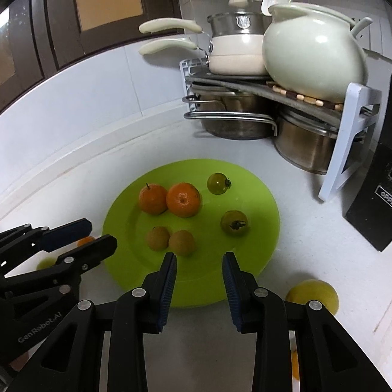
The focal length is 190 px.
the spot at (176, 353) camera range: 125 millimeters
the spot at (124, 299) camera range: 65 millimeters
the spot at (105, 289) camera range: 179 millimeters
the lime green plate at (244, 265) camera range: 167 millimeters
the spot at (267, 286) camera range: 162 millimeters
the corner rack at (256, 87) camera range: 234 millimeters
